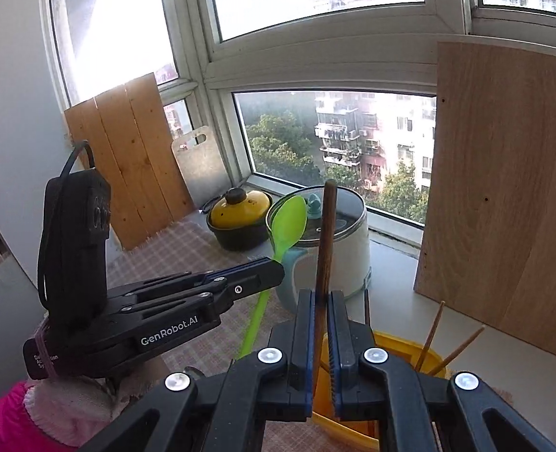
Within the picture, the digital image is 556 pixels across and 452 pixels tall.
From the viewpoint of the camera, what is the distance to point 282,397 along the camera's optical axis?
2.74 inches

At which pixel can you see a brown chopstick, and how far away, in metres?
[326, 241], 0.126 metres

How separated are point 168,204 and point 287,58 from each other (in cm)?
54.9

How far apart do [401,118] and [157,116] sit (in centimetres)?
63.7

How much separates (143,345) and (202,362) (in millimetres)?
386

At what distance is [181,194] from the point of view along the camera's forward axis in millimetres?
874

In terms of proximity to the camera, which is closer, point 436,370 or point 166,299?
point 166,299

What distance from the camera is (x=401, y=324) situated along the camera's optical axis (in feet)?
1.42

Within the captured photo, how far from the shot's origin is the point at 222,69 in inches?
28.01

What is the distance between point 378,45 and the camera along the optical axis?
376 millimetres

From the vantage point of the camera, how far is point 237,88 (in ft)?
2.45

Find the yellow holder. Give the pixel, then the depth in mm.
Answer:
[347, 429], 208 mm

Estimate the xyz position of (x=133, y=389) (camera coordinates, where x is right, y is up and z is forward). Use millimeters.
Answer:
(-92, -100, 148)

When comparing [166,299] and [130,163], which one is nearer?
[166,299]

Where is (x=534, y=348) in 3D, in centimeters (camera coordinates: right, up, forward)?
(39.4, -20.1, 30.2)

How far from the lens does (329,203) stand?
128 millimetres

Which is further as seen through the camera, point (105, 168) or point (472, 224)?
point (105, 168)

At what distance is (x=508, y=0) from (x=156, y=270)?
0.89 m

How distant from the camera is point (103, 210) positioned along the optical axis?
6.28 inches
